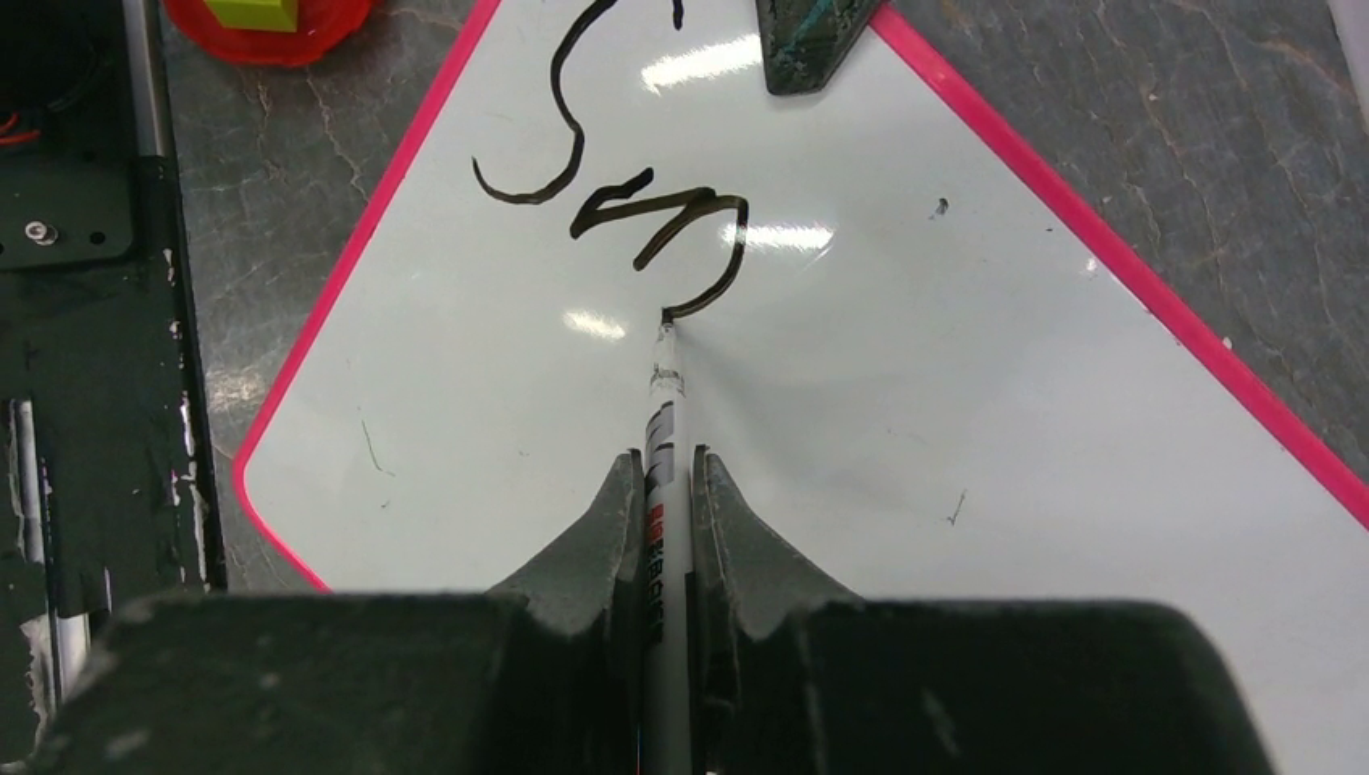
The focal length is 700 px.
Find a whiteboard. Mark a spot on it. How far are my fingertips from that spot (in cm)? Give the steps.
Where the fingertips would meet: at (673, 469), depth ≈ 15.0 cm
Whiteboard: at (985, 423), depth ≈ 17.7 cm
Forward = object depth - fingertip depth = 17.7 - 15.0 = 2.7 cm
Right of the fingertips ≈ 7.9 cm
Down from the fingertips ≈ -0.8 cm
Distance = sqrt(forward^2 + right^2 + down^2) = sqrt(2.7^2 + 7.9^2 + (-0.8)^2) = 8.4 cm
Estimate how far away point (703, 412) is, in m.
0.202
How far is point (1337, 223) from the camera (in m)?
0.434
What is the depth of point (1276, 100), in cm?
44.0
